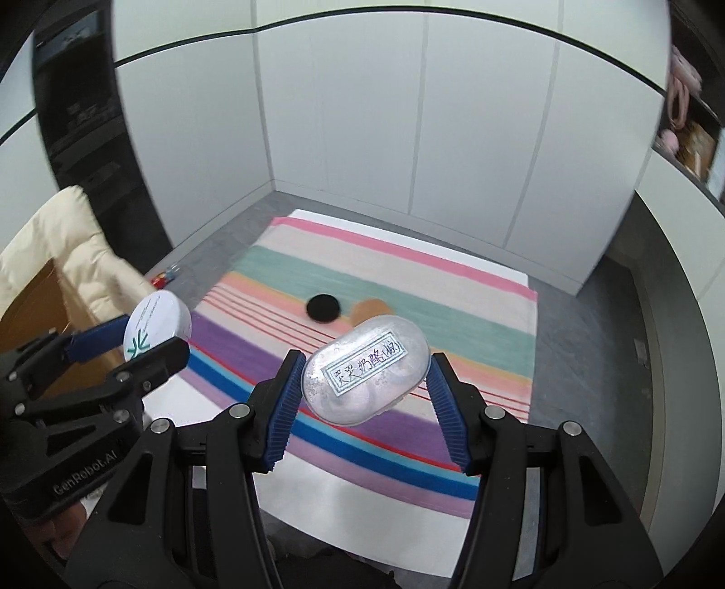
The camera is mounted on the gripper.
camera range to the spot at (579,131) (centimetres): 64.0
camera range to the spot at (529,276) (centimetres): 114.9
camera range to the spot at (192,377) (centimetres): 35.1
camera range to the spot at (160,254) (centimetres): 109.4
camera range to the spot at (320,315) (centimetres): 43.1
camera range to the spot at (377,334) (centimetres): 11.5
